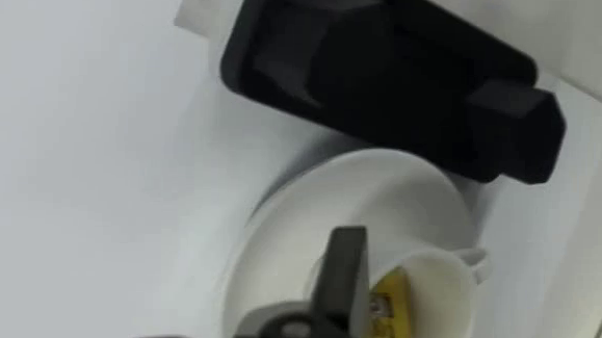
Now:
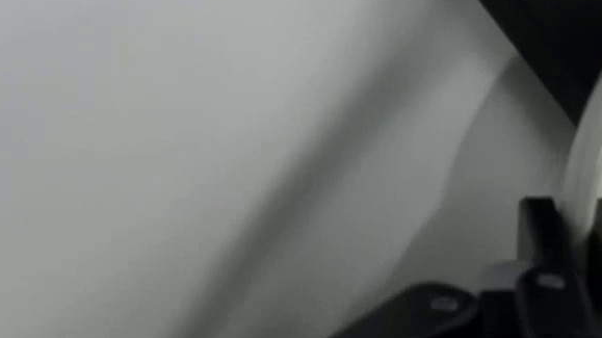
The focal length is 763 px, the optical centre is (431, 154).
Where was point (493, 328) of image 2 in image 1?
on the gripper
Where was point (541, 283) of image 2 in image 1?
on the gripper
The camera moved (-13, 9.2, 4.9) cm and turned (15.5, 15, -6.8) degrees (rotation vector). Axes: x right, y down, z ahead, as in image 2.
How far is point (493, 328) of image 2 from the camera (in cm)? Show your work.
Same point in image 1: it moves with the camera, so can't triangulate
Estimated depth ~ 12.4 cm
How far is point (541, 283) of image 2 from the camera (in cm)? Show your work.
Same point in image 1: it moves with the camera, so can't triangulate
Estimated depth ~ 12.7 cm
